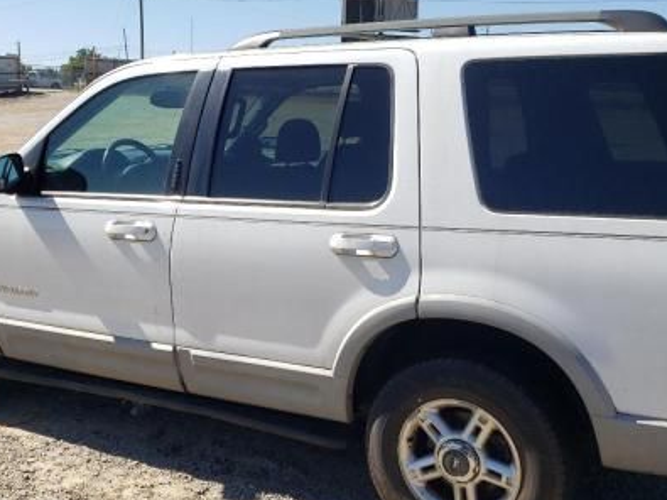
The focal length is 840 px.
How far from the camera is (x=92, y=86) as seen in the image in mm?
4257

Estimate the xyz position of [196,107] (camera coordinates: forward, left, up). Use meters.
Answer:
(3.84, 0.61, 0.64)

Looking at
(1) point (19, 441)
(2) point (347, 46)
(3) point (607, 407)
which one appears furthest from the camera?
(1) point (19, 441)

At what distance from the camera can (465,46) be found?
324cm

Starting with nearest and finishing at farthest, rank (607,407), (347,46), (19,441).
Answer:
(607,407) → (347,46) → (19,441)

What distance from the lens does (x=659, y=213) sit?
9.06 ft

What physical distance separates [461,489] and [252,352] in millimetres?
1049

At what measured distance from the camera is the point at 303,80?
364cm

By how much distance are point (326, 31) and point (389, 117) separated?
2.25ft

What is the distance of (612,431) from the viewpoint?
2.90 meters

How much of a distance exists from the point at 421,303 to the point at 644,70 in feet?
3.67

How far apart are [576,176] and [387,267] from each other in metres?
0.77

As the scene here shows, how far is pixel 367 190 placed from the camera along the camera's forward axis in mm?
3327

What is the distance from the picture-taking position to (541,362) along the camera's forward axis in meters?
3.15

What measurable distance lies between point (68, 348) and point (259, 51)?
67.4 inches

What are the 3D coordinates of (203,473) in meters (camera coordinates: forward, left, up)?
(4.03, 0.63, -1.08)

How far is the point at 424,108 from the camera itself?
3.25m

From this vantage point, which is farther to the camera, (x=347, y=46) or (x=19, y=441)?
(x=19, y=441)

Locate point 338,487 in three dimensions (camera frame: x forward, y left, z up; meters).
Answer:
(3.92, -0.02, -1.12)

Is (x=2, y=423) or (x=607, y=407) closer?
(x=607, y=407)

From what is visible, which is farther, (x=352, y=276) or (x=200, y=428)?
(x=200, y=428)

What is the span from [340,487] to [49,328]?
5.32 ft

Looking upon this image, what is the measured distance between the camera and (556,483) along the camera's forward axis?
303 cm
